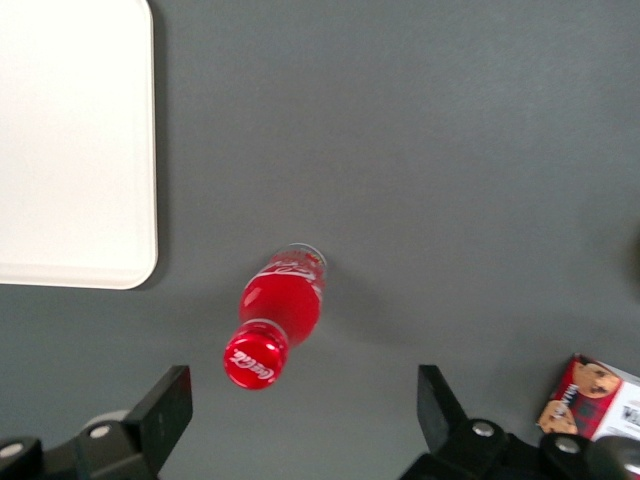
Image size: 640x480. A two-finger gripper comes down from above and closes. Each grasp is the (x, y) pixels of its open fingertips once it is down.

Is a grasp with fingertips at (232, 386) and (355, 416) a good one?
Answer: No

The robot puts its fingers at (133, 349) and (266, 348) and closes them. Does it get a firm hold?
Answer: No

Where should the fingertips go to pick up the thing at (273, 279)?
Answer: [[208, 308], [323, 346]]

